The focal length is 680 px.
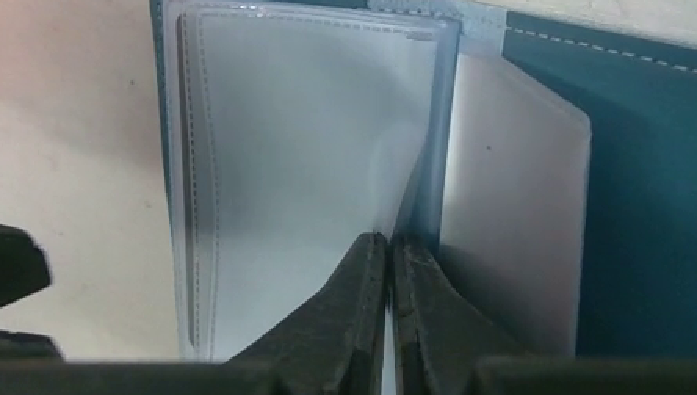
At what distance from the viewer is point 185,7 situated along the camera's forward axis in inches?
5.93

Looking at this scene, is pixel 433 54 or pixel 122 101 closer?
pixel 433 54

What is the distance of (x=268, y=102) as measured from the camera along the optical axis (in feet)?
0.487

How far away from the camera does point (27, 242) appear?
150 millimetres

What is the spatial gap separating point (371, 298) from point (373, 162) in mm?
39

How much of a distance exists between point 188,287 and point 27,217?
88 mm

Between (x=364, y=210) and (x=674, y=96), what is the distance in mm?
67

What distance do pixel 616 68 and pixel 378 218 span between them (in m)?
0.058

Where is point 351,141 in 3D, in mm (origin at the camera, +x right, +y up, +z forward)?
(1, 12, 143)

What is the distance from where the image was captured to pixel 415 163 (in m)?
0.138

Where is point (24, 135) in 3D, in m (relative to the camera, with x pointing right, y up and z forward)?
(-0.102, 0.020, 0.221)

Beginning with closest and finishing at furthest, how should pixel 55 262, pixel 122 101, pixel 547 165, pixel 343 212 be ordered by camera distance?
pixel 547 165
pixel 343 212
pixel 122 101
pixel 55 262

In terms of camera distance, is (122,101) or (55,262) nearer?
(122,101)

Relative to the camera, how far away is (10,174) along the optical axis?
231 millimetres

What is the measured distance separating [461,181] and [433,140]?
0.010m

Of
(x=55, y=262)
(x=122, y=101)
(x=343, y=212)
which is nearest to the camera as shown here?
(x=343, y=212)

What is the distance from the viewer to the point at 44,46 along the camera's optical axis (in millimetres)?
202

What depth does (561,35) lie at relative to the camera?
0.124 meters

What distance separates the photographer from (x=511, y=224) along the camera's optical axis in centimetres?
12.5

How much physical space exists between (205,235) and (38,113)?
0.083 meters

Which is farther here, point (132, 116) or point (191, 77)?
point (132, 116)

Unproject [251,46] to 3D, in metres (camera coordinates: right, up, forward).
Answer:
(-0.020, 0.032, 0.146)

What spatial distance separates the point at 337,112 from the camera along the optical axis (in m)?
0.143
